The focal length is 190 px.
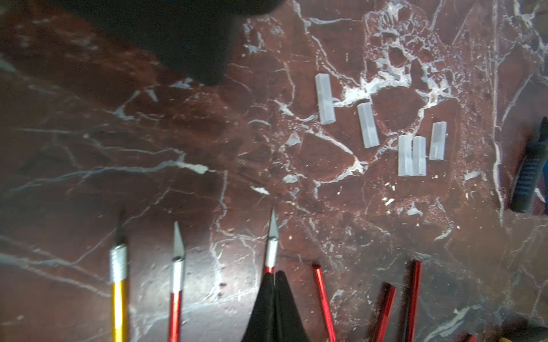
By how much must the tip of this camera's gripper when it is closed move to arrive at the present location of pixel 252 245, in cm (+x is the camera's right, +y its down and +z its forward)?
(-1.7, 0.6, 5.9)

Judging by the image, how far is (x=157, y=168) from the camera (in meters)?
0.132

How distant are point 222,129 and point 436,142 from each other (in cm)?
23.5

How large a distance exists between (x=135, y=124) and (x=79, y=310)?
115 millimetres

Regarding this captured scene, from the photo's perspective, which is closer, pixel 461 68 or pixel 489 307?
pixel 461 68

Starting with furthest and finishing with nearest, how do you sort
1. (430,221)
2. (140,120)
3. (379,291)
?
(430,221) > (379,291) > (140,120)

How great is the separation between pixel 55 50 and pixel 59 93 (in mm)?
24

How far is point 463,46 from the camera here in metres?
0.240

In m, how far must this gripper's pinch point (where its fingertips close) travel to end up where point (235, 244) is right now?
0.063

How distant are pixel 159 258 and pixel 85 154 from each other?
0.078 m

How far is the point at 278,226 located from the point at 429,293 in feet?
0.702

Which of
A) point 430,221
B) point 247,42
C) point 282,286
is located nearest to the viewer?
point 282,286

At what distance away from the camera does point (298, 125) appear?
0.167m

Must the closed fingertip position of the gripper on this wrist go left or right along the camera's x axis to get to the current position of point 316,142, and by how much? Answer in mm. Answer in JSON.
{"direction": "right", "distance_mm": 39}

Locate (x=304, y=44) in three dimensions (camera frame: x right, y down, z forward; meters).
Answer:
(0.028, -0.104, 0.168)

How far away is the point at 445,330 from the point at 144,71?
16.02 inches

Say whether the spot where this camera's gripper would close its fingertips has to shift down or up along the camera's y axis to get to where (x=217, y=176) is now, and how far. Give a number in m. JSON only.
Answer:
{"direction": "up", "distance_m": 0.046}

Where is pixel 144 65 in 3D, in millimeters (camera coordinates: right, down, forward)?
(-86, -66, 128)

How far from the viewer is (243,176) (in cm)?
15.2

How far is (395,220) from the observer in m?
0.207

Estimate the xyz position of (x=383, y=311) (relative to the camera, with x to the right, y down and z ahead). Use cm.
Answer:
(11.6, 13.9, 20.1)

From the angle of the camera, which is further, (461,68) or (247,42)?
(461,68)

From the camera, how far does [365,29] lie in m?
0.189

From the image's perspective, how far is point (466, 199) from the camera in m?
0.247

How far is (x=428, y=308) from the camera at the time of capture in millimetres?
227

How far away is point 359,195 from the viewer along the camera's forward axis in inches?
7.47

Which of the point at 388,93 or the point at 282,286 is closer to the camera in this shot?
the point at 282,286
